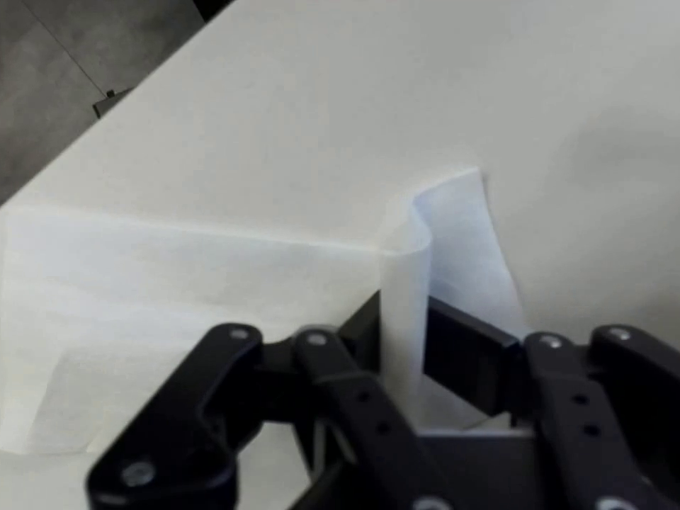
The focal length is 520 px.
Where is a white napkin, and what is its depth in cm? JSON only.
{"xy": [120, 285], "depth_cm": 17.8}
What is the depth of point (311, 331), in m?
0.133
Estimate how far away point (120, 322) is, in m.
0.179
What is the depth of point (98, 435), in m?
0.184
